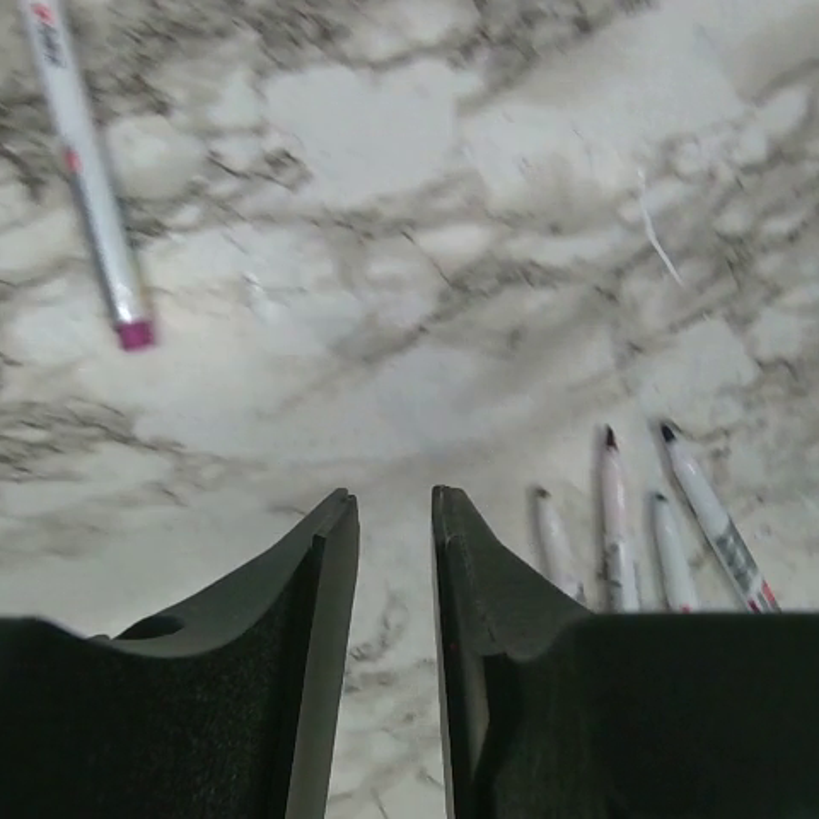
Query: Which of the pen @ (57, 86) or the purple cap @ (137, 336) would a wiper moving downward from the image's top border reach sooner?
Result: The pen.
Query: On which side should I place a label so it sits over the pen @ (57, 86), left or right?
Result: Left.
